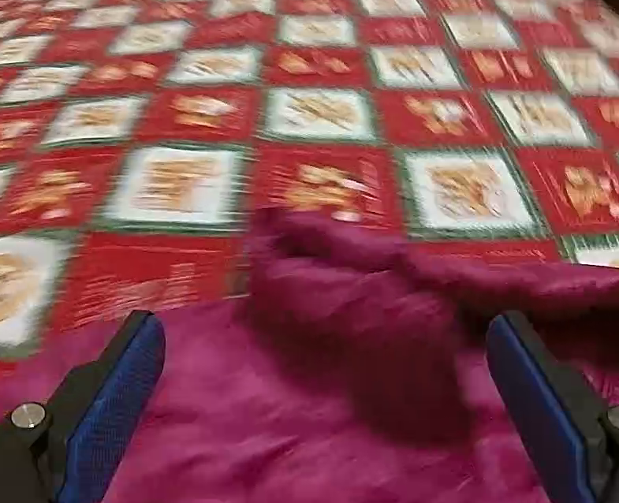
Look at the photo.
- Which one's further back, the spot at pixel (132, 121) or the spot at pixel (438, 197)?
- The spot at pixel (132, 121).
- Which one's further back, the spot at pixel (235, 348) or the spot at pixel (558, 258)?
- The spot at pixel (558, 258).
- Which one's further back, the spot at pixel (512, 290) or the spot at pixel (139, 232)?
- The spot at pixel (139, 232).
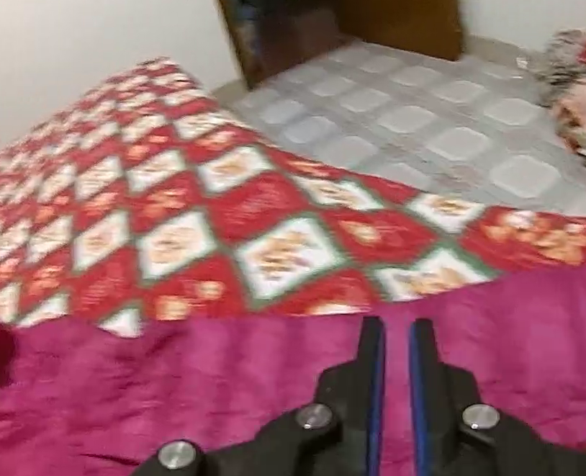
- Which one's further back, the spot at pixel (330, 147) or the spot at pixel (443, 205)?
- The spot at pixel (330, 147).
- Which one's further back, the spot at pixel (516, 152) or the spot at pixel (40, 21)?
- The spot at pixel (40, 21).
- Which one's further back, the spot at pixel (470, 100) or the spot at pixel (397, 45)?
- The spot at pixel (397, 45).
